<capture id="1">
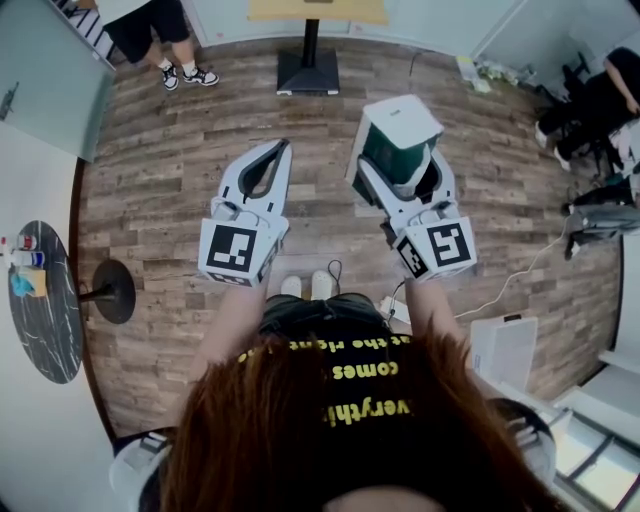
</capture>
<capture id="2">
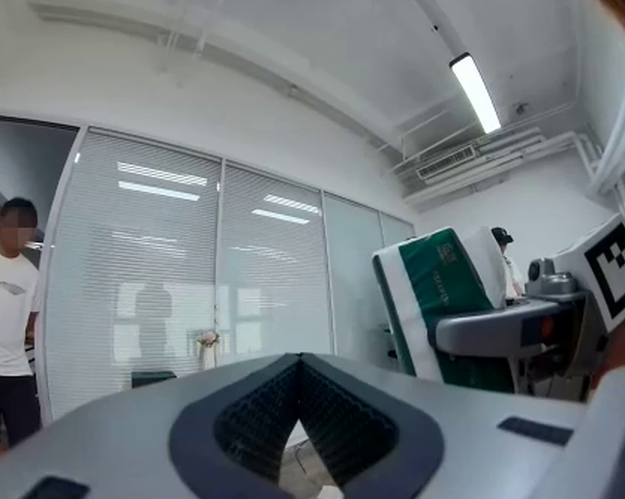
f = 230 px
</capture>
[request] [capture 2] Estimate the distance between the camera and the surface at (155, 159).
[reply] Roughly 4.3 feet
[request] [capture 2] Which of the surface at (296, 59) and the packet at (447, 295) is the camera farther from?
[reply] The surface at (296, 59)
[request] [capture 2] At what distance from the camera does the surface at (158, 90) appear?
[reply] Roughly 4.4 feet
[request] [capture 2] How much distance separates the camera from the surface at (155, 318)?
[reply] Roughly 3.8 feet
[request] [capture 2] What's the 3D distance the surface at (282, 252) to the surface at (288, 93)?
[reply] Roughly 6.2 feet
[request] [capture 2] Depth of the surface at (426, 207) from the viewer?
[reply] Roughly 12.6 feet
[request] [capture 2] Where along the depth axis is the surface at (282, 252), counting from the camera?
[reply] Roughly 6.1 feet
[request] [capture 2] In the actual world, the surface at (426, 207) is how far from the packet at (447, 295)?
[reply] Roughly 14.0 feet
